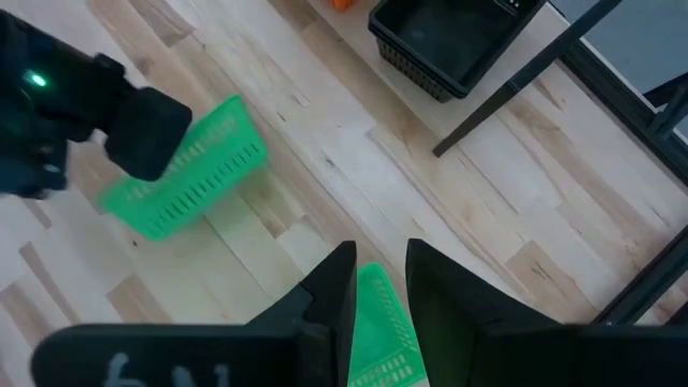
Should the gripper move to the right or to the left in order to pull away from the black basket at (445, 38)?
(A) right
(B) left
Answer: B
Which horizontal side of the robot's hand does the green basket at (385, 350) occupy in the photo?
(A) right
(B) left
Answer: A
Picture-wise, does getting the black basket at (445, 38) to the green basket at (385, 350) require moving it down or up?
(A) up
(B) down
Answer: B
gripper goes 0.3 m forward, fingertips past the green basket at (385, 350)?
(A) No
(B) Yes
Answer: B
